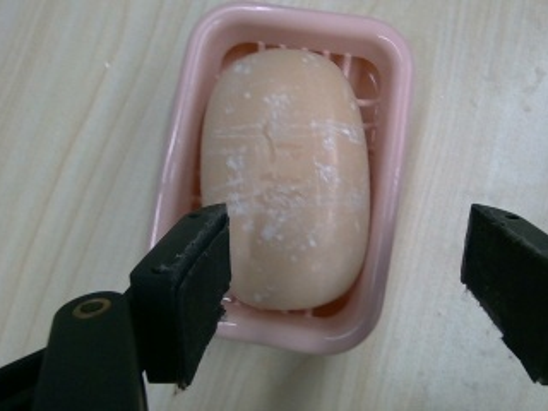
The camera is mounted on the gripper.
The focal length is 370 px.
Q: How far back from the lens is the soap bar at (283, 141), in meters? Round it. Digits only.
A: 0.12
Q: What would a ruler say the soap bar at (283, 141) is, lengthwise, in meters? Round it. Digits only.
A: 0.09
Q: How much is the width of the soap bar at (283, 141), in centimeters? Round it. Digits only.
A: 6
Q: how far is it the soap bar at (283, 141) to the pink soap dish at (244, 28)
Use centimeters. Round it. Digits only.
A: 6
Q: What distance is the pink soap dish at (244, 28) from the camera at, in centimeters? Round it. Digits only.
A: 15
